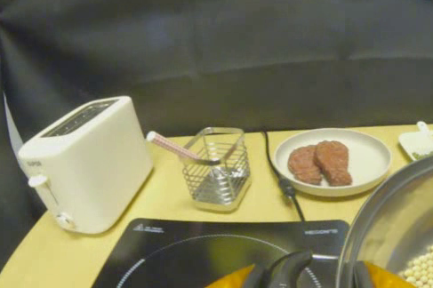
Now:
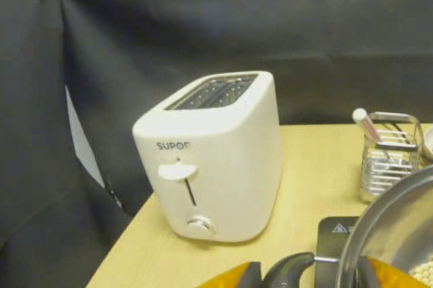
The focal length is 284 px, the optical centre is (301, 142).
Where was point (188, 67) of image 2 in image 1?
[92, 90]
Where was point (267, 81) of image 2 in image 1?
[120, 106]
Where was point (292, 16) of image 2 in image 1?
[165, 39]
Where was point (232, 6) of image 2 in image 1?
[118, 35]
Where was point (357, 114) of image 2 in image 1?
[153, 135]
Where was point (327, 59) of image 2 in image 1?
[198, 75]
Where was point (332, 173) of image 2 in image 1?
[185, 181]
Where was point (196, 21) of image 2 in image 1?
[93, 50]
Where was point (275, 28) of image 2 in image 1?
[152, 52]
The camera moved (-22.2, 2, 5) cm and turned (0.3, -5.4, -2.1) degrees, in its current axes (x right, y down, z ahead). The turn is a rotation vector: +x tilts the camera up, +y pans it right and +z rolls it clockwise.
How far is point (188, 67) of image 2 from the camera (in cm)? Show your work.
Match in image 1: (92, 90)
Lens distortion: too large to triangulate
Estimated depth ~ 56.5 cm
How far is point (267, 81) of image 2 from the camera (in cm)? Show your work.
Match in image 1: (120, 106)
Lens distortion: too large to triangulate
Estimated depth ~ 38.5 cm
